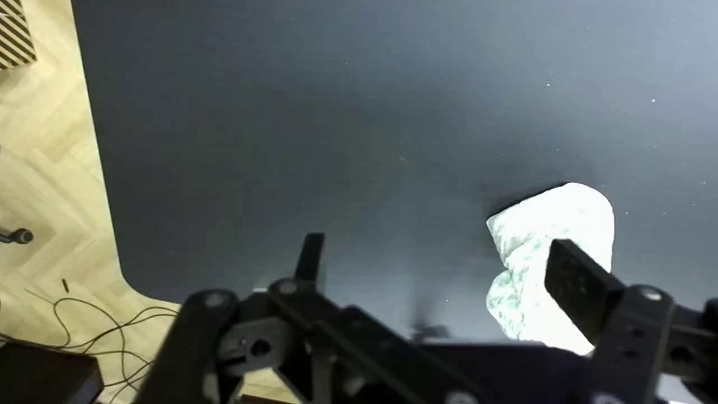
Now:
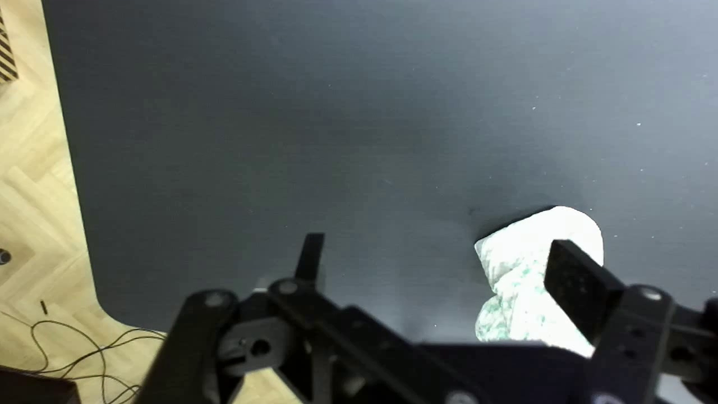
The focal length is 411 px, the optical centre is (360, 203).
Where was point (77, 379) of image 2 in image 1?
[98, 355]
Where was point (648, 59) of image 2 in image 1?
[663, 35]
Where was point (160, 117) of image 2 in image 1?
[182, 96]
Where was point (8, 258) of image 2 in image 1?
[30, 237]
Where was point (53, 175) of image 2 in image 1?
[71, 157]
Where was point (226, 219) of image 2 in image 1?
[245, 195]
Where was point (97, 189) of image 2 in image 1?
[122, 167]
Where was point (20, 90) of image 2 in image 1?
[38, 72]
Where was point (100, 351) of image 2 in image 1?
[119, 328]
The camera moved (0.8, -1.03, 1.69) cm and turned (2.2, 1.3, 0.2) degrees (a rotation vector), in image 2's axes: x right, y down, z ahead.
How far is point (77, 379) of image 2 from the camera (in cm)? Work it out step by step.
In image 1: (98, 355)
Lens distortion: small
With the camera's turn undone = (98, 355) rotated by (-2.2, -1.3, -0.2) degrees = (81, 377)
Shift in x = 81 − 77 = 4 px, too small to triangulate
Depth ≈ 207.0 cm
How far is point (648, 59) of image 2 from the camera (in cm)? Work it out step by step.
In image 1: (663, 35)
Lens distortion: small
With the camera's turn undone = (663, 35) rotated by (-2.2, -1.3, -0.2) degrees = (644, 55)
Shift in x = 644 − 648 = -4 px, too small to triangulate
Depth ≈ 44.8 cm
